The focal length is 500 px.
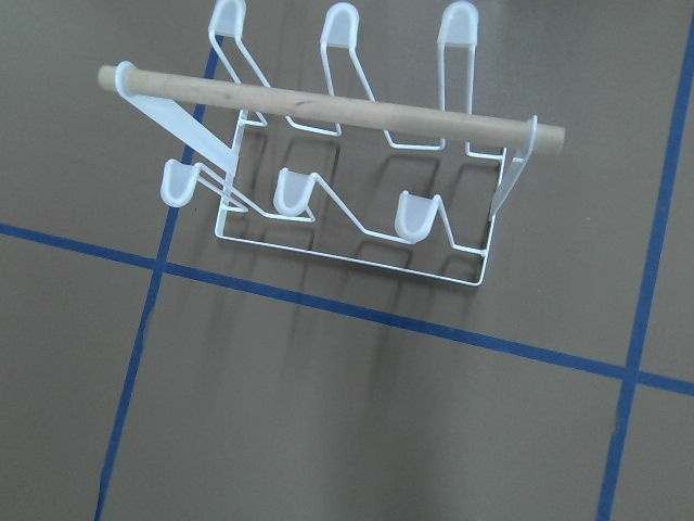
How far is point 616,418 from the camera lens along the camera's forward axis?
379 millimetres

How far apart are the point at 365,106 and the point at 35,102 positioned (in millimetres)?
402

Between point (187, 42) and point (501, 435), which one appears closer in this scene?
point (501, 435)

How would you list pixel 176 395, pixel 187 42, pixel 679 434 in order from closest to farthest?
1. pixel 679 434
2. pixel 176 395
3. pixel 187 42

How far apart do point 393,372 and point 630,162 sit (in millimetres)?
252

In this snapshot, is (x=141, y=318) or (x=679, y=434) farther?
(x=141, y=318)

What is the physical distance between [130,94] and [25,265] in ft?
0.928

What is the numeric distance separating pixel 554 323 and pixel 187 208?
327mm

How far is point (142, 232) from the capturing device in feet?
1.501

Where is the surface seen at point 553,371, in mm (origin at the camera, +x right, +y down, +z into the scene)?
(160, 88, 390)

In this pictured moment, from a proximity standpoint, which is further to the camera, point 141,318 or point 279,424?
point 141,318

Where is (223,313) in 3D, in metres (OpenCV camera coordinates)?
(-0.109, 0.047, 0.438)

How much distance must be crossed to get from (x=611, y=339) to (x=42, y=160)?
1.738 feet

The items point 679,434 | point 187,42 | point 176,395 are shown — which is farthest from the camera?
point 187,42

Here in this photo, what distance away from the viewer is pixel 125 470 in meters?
0.438

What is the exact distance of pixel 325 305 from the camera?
424 millimetres

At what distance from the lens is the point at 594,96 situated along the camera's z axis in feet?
1.328

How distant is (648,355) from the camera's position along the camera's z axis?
380mm

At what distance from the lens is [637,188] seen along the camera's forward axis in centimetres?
39.3

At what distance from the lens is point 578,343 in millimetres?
389

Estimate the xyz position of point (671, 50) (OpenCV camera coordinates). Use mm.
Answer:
(258, -166, 398)

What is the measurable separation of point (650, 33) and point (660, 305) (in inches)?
8.59

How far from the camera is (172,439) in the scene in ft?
1.423
